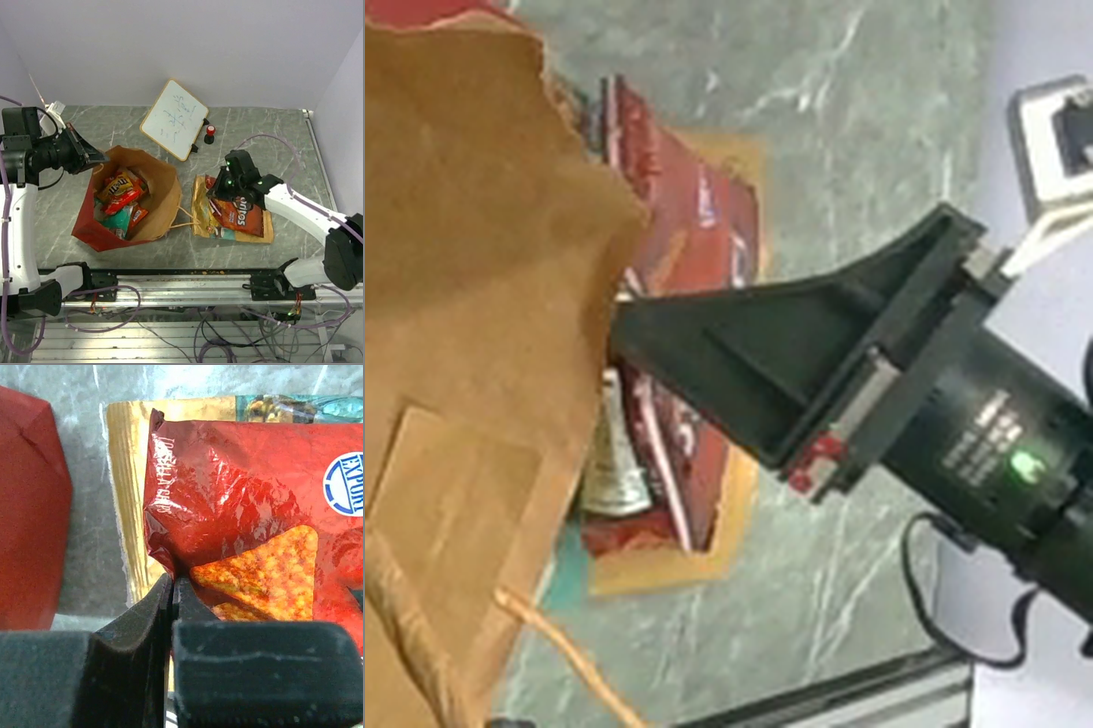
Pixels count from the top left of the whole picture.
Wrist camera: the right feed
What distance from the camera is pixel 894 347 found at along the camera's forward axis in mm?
472

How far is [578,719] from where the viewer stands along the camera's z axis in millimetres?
666

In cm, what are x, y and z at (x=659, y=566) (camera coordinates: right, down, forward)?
(-3.3, 9.7, 68.8)

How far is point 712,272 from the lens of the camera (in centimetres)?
61.9

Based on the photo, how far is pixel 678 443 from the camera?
629mm

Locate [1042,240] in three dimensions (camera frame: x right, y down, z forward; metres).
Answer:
(0.098, -0.038, 0.477)

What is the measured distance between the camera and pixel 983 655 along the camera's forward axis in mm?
993

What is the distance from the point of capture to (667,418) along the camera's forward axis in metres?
0.617

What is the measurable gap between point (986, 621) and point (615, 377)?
1.596 ft

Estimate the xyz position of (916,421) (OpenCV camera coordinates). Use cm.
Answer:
(5.9, 1.9, 47.3)

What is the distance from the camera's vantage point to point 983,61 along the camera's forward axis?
926 millimetres

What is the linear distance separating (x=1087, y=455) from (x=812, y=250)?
0.342 metres

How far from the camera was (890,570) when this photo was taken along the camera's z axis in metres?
0.897

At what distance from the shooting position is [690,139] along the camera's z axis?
2.279 ft
